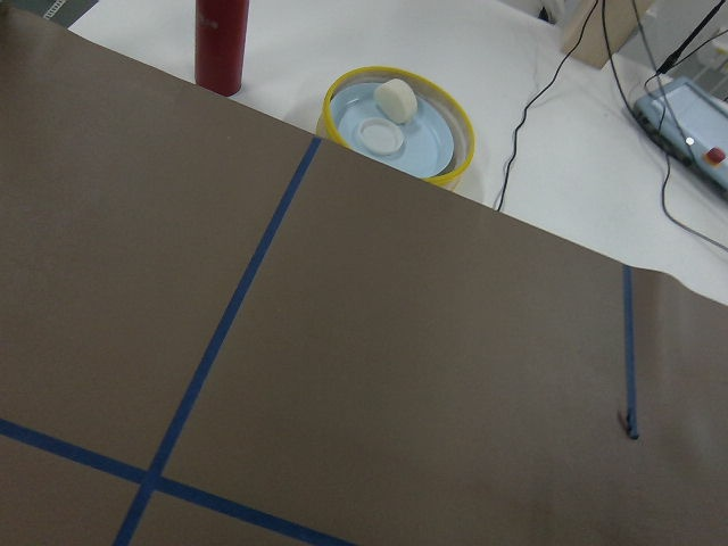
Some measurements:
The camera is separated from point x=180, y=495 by 15.4 inches.
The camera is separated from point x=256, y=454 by 16.5 inches.
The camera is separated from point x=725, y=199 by 37.2 inches.
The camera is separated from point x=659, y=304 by 24.3 inches.
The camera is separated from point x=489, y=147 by 33.1 inches.
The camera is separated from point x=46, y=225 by 18.4 inches.
